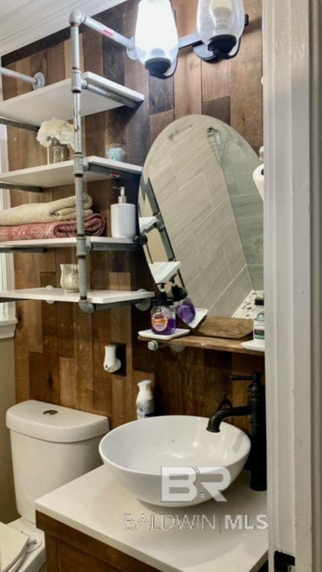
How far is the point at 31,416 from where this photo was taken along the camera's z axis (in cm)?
172

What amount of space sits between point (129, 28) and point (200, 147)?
53cm

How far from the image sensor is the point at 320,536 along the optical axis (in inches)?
24.5

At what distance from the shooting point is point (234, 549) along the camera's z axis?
1.03 metres

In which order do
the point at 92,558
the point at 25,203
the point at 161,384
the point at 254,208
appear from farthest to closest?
the point at 25,203
the point at 161,384
the point at 254,208
the point at 92,558

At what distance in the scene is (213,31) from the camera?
1.24 meters

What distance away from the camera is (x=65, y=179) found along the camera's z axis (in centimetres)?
171

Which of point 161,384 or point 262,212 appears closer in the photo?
point 262,212

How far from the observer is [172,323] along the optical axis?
1419 mm

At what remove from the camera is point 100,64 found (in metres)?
1.64

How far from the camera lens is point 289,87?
0.60 metres

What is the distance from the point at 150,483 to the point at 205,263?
2.25 ft

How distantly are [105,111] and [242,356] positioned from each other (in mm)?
996

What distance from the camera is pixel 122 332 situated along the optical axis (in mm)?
1663

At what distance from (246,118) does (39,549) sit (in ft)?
4.96

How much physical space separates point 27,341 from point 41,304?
19cm

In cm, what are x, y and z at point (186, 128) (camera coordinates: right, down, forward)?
(8, -50, 144)

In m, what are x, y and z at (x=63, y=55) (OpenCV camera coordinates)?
(-0.38, -0.90, 1.76)

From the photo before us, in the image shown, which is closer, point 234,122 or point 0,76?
point 234,122

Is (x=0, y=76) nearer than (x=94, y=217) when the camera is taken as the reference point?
No

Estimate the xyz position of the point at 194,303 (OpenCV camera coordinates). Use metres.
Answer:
(0.11, 0.06, 1.46)

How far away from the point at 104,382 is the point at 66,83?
105 centimetres

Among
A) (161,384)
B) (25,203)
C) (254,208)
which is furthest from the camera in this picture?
(25,203)
